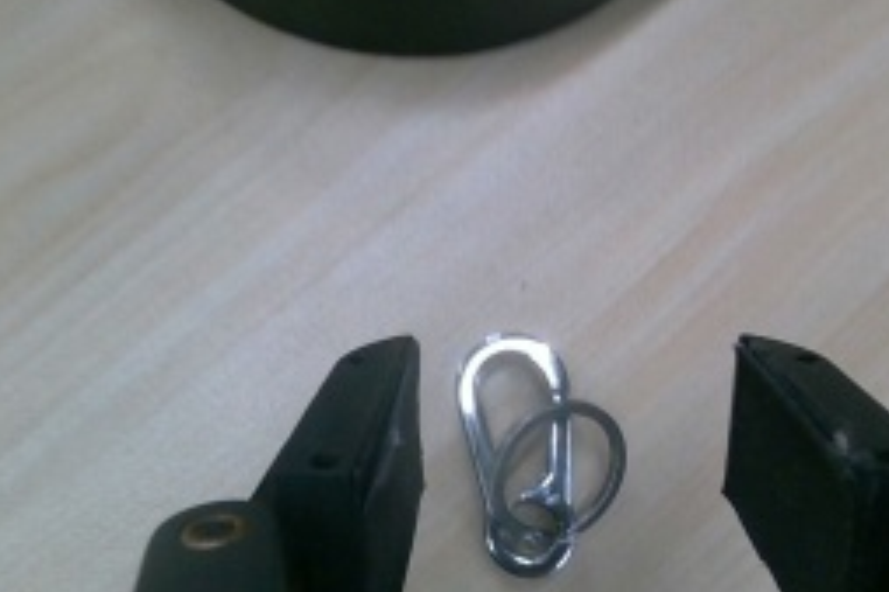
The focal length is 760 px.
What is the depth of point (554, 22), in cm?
16.8
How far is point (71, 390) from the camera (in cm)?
14.8
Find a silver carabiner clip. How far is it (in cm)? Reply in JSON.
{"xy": [533, 541], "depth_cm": 15.3}
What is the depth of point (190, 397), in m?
0.151
